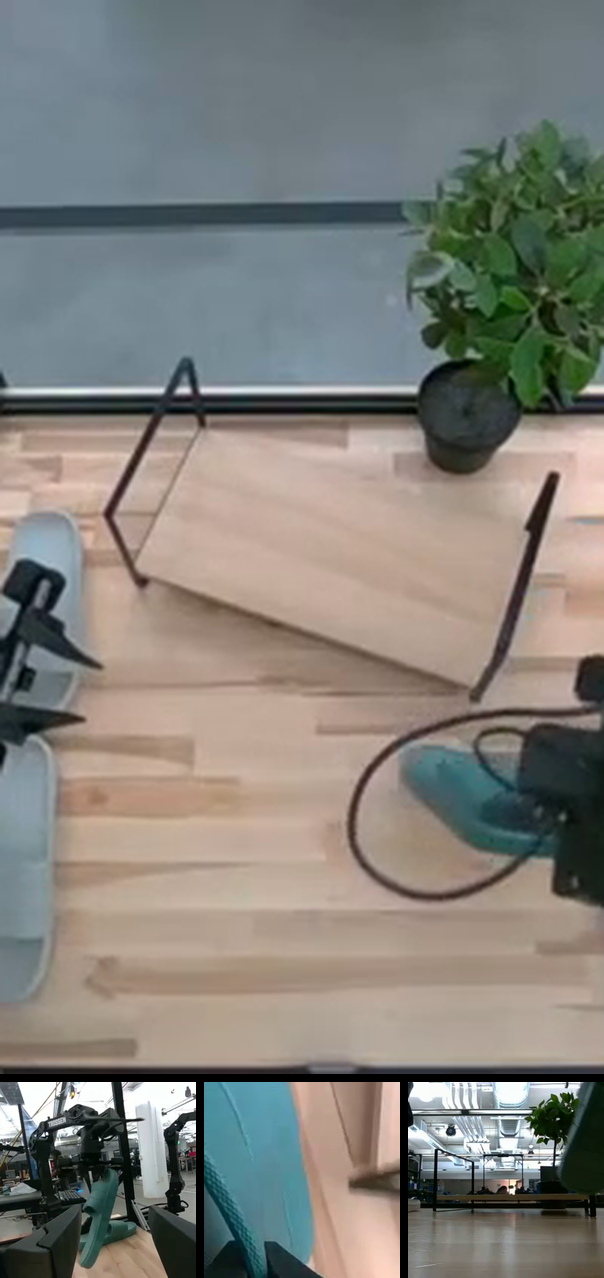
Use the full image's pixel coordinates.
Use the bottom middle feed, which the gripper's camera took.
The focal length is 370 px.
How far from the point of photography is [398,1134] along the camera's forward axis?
31.5 cm

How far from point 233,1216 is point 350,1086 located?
29.8 centimetres

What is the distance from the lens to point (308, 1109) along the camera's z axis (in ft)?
1.136

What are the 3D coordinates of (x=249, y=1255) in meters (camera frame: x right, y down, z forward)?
(-0.012, 0.018, 0.087)

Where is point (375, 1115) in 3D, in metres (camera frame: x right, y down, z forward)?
(0.064, -0.058, 0.365)

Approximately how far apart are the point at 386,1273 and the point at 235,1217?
0.945 ft

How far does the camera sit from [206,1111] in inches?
3.43

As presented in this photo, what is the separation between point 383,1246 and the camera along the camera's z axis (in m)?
0.351

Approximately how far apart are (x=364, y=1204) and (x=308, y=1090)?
0.114 metres

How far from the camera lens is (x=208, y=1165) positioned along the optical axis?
8.0 centimetres

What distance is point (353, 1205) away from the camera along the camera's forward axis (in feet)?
1.138

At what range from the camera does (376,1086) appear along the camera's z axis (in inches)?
14.51

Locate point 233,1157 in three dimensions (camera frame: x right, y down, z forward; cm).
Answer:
(-1.7, -0.6, 9.1)

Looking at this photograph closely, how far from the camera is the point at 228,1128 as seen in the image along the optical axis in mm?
94

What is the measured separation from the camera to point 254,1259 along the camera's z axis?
3.50 inches
